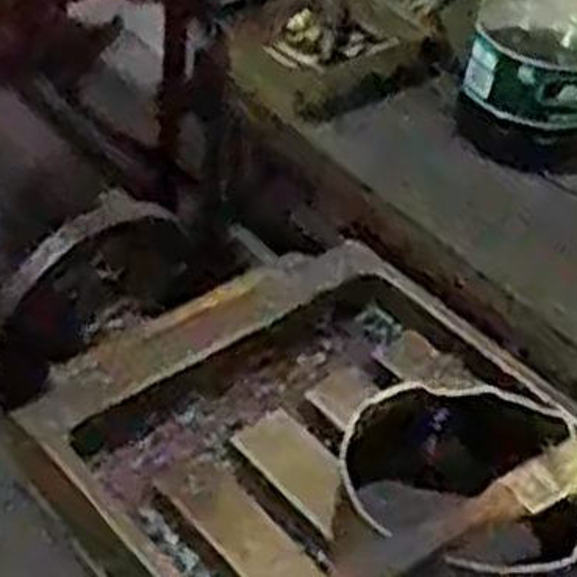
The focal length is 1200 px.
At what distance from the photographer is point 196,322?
658 millimetres

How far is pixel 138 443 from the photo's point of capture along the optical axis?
621 mm

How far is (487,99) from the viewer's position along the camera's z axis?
1516mm

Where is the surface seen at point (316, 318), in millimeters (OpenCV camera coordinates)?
(15, 16, 684)

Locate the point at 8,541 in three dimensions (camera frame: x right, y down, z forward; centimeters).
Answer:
(-35.0, 31.3, 151.7)

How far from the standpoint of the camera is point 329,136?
1.638m

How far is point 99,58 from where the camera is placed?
226.8 cm

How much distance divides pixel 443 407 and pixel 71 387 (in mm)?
185

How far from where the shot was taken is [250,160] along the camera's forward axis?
1662 millimetres

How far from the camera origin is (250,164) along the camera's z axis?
166.4 cm

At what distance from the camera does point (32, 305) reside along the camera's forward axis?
5.769 ft

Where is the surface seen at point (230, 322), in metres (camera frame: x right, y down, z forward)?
(-0.032, 0.018, 0.663)

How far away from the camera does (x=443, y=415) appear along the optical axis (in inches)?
22.63
